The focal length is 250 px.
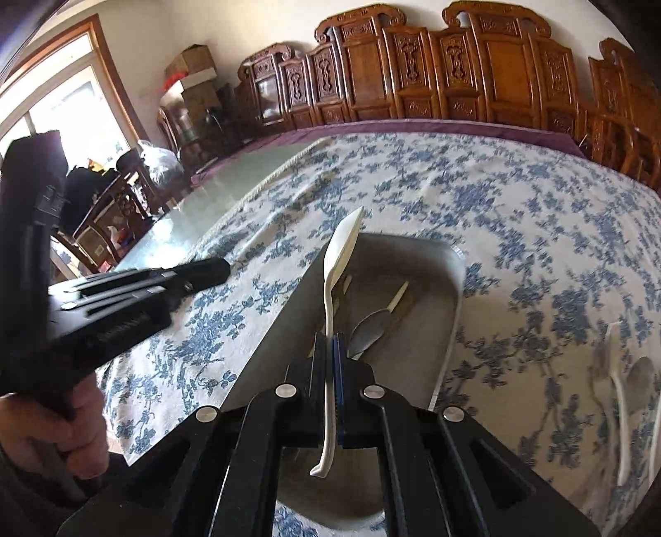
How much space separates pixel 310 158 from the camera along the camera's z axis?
53.6 cm

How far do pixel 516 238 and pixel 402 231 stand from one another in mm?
141

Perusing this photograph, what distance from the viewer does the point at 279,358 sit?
0.19m

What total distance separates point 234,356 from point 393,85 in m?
1.30

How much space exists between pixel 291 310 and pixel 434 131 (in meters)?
0.95

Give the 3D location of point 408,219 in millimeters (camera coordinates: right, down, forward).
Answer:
(100, -75, 302)

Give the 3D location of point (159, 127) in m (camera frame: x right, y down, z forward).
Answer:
(-1.358, -1.215, 1.429)

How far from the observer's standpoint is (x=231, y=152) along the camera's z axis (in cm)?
148.6

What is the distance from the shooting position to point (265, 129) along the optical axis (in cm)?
152.0

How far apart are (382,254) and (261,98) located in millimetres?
1745

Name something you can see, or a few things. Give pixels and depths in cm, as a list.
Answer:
- white spoon (339,256): 13.7 cm
- grey metal tray (454,272): 18.6 cm
- metal spoon (367,328): 21.4 cm

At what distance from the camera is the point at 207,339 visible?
0.865 ft

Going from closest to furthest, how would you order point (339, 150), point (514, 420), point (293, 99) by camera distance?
point (514, 420) < point (339, 150) < point (293, 99)

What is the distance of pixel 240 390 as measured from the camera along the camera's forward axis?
0.512 feet

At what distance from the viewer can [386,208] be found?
1.072 ft

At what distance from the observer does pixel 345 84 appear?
106.3cm

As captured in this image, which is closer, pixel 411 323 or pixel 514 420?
pixel 514 420

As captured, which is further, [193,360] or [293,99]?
[293,99]
